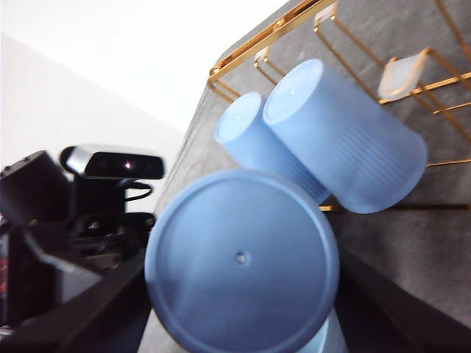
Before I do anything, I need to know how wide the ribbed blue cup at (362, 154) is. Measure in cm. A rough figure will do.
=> about 7 cm
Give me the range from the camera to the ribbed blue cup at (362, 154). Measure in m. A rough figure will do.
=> about 0.23 m
